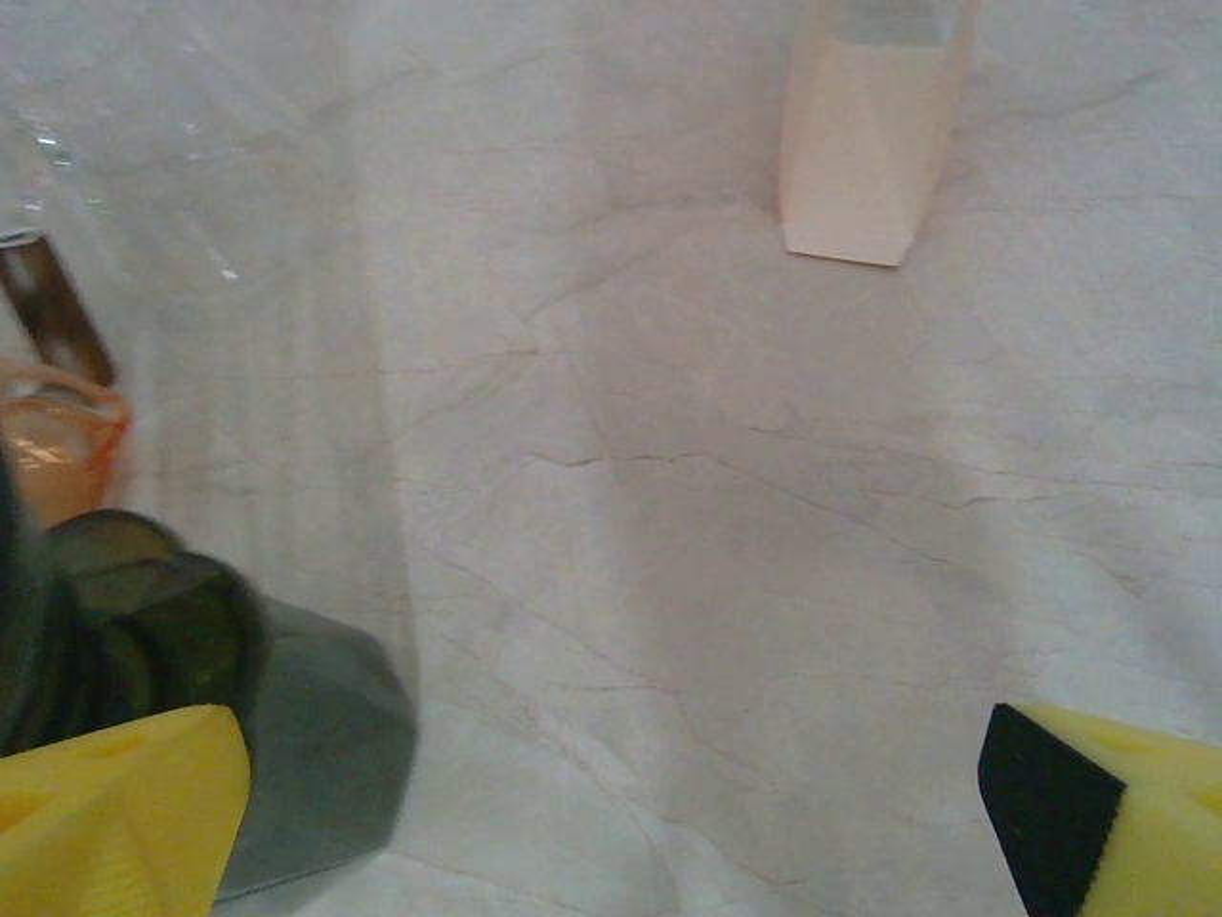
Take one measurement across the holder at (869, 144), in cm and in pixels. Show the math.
Physical size ~ 6.4 cm
Opposite edges: (784, 110), (950, 137)
Apparent size = sqrt((950 - 784)**2 + (137 - 110)**2) = 168 px
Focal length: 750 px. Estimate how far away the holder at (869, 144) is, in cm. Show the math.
Depth = focal length * physical size / apparent size = 750 * 6.4 / 168 = 28.6 cm
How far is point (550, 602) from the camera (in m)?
0.263
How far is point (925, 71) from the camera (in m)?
0.261
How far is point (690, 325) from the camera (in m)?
0.302
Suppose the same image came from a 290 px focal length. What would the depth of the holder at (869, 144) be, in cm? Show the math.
Depth = focal length * physical size / apparent size = 290 * 6.4 / 168 = 11.0 cm
